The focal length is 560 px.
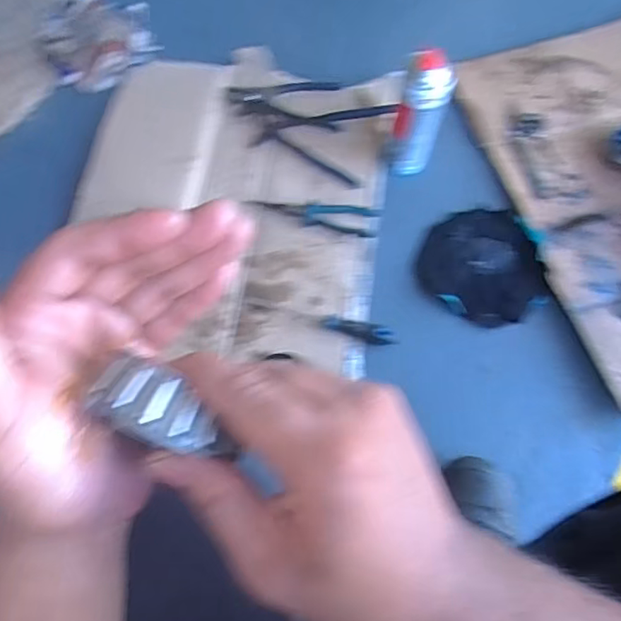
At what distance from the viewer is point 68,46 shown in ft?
3.32

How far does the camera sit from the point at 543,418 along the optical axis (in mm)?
771

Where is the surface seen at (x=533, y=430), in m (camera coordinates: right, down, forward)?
(0.303, 0.163, 0.768)

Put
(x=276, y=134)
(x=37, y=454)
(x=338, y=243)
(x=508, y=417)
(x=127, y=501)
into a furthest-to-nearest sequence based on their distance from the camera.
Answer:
(x=276, y=134) → (x=338, y=243) → (x=508, y=417) → (x=127, y=501) → (x=37, y=454)

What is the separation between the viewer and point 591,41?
3.528ft

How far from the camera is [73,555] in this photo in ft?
0.73

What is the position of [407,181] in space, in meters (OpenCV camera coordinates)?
(0.159, -0.210, 0.921)

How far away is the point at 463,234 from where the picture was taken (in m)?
0.88

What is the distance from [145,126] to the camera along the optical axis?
37.34 inches

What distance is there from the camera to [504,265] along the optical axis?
847 mm

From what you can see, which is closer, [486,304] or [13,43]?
[486,304]

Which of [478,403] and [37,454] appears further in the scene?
[478,403]

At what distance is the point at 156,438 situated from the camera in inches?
8.09

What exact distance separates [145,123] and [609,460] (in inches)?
34.46

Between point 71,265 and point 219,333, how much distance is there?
1.985 feet

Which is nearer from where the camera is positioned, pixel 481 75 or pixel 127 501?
pixel 127 501

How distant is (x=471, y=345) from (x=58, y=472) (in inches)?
27.45

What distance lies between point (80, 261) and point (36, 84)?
949 mm

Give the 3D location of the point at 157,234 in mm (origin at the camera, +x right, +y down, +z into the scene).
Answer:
(-60, -30, 222)

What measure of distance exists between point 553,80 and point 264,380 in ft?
3.29

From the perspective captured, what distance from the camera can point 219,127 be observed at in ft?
3.14

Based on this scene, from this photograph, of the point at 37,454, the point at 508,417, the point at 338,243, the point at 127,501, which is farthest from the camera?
the point at 338,243

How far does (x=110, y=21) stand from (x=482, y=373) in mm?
909
